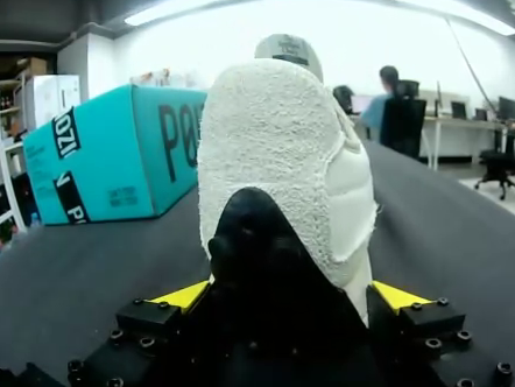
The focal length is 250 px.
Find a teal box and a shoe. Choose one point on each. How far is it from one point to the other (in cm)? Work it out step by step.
Teal box: pixel (117, 159), depth ≈ 22.7 cm
Shoe: pixel (276, 133), depth ≈ 7.5 cm
Difference in the image plane ≈ 19.7 cm
Depth difference = 22.7 - 7.5 = 15.2 cm
Straight-line distance = sqrt(difference in the image plane^2 + depth difference^2) = sqrt(19.7^2 + 15.2^2) = 24.9 cm
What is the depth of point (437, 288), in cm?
12.3
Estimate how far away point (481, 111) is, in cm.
269.2
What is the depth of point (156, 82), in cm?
276.9
